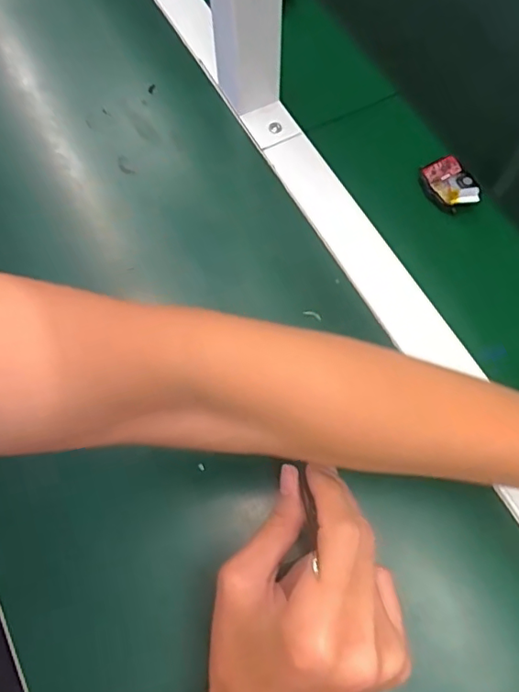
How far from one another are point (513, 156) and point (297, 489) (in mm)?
717

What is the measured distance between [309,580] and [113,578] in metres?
0.203

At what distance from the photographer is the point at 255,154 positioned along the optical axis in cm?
44.2

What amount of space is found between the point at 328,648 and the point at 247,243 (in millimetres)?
286

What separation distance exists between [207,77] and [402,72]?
414 millimetres

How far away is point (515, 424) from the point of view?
0.237 metres

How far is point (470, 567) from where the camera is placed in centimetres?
33.0

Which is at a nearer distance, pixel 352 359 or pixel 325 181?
pixel 352 359

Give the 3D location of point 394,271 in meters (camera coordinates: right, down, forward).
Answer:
(0.111, -0.062, 0.446)

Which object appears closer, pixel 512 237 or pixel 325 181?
pixel 325 181

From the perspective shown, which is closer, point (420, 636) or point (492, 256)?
point (420, 636)

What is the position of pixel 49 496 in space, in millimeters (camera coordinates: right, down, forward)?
(-147, 106, 381)

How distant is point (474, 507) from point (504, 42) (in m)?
0.617

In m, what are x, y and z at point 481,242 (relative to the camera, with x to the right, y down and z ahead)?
(0.235, -0.109, 0.573)

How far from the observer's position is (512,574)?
32.6 centimetres

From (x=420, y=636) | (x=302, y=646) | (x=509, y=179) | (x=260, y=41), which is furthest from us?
(x=509, y=179)

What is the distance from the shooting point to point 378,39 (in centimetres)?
73.4

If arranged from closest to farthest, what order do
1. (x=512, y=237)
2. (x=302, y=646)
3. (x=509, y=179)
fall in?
(x=302, y=646)
(x=512, y=237)
(x=509, y=179)

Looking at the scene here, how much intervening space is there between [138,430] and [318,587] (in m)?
0.101

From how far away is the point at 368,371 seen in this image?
0.228m

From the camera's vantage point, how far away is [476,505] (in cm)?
33.7

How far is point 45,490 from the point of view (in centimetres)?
38.0

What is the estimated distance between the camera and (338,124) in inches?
18.83
